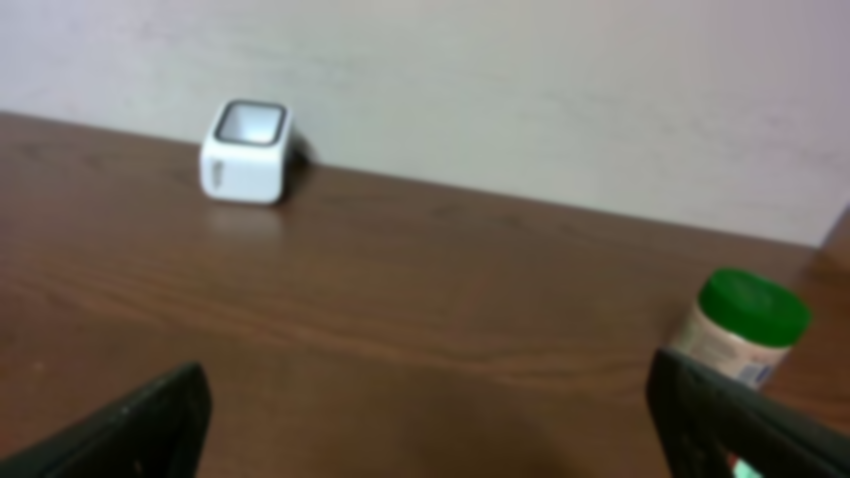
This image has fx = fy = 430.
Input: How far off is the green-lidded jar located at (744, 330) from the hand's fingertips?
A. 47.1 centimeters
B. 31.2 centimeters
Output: B
